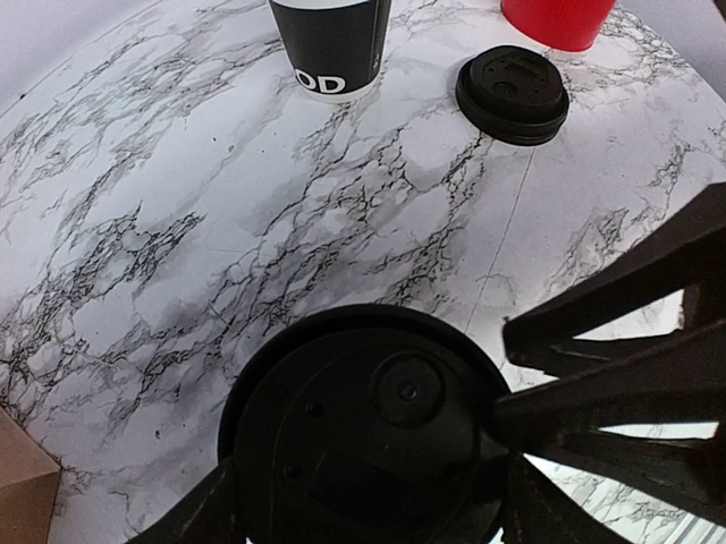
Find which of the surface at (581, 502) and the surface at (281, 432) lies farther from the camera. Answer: From the camera's viewpoint, the farther of the surface at (581, 502) and the surface at (281, 432) is the surface at (581, 502).
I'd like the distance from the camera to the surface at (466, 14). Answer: The surface at (466, 14) has a depth from the camera of 30.5 centimeters.
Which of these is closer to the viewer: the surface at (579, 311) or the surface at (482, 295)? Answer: When the surface at (579, 311) and the surface at (482, 295) are compared by distance to the camera, the closer is the surface at (579, 311).
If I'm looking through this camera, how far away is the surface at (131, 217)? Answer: The depth at the surface at (131, 217) is 23.9 centimeters.
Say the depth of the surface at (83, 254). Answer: In this image, the depth of the surface at (83, 254) is roughly 23.1 centimeters.
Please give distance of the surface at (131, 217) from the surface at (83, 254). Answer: The vector from the surface at (131, 217) to the surface at (83, 254) has a length of 4.9 centimeters.
